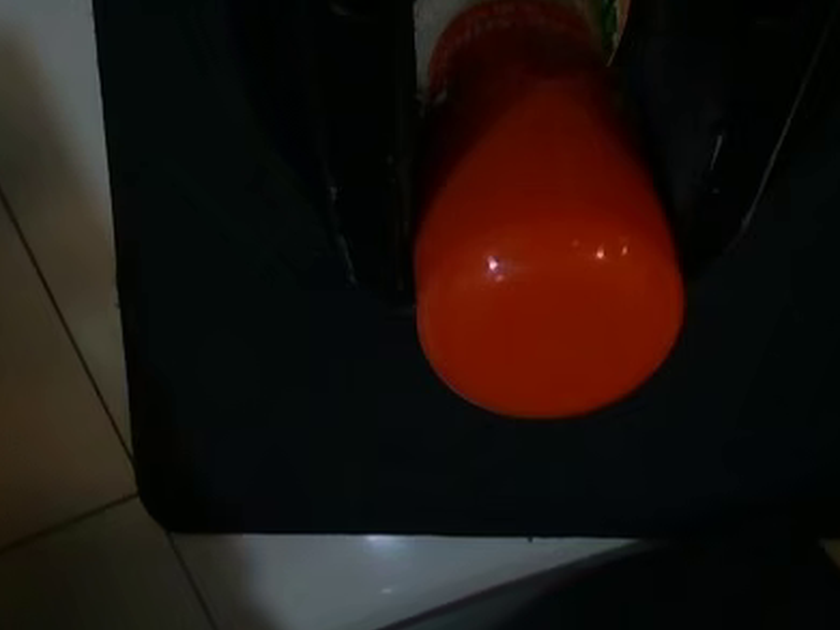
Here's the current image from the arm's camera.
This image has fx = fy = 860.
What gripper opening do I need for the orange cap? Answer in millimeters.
22
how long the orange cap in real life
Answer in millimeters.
35
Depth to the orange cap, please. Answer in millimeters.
69
